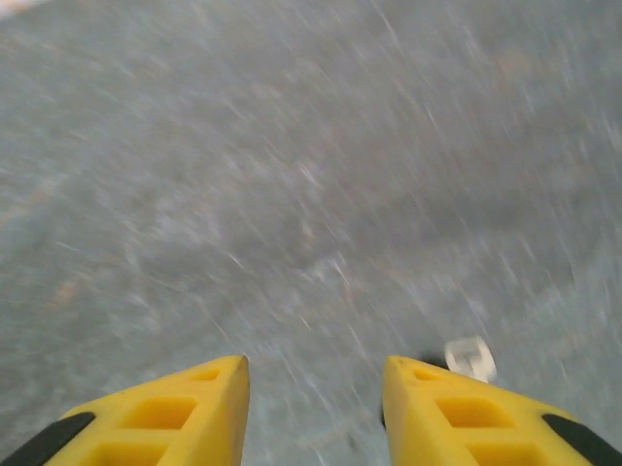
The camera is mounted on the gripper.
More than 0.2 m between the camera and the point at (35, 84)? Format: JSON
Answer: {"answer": true}
